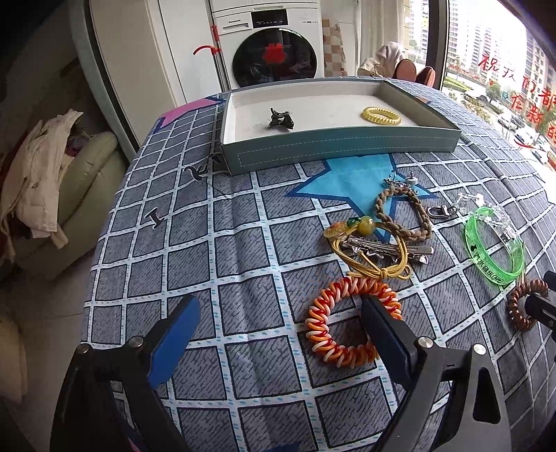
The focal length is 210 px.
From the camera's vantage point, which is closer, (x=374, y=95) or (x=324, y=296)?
(x=324, y=296)

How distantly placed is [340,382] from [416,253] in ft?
0.30

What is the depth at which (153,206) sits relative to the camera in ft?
0.64

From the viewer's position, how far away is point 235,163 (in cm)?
18.8

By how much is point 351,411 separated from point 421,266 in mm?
104

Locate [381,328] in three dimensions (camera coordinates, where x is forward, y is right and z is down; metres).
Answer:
(0.085, 0.046, 0.042)

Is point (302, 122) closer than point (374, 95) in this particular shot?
Yes

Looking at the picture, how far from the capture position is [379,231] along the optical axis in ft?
0.48

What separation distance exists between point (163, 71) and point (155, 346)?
3.432 feet

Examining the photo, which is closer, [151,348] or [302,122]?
[151,348]

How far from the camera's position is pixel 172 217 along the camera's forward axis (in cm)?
17.9

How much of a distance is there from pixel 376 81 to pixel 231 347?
17.98 inches

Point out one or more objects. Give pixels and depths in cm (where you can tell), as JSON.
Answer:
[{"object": "orange-white coil hair tie", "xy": [325, 334]}, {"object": "braided brown cord", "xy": [417, 223]}, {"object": "yellow coil hair tie", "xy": [381, 115]}, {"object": "teal tray", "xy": [334, 153], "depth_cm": 19.4}, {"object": "washing machine", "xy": [271, 45]}]

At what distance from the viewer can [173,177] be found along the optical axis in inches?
8.62

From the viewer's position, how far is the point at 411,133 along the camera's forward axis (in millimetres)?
178

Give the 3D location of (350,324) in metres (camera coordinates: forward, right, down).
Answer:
(0.111, 0.040, 0.050)

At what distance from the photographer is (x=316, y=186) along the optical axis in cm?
17.7

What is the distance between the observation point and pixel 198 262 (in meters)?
0.15
